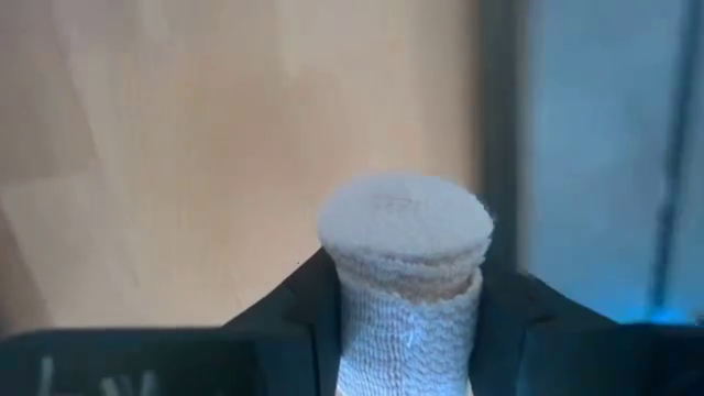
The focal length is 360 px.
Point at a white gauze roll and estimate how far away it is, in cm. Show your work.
Position in the image: (406, 264)
Endpoints: (340, 284), (482, 284)
Size in the image = 482 - 340 = 142 px
Actual size: about 3.0 cm
Depth = focal length * actual size / size in the image = 360 * 3.0 / 142 = 7.6 cm
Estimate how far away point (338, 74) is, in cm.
17.0
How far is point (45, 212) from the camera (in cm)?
15.9
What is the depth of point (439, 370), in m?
0.077
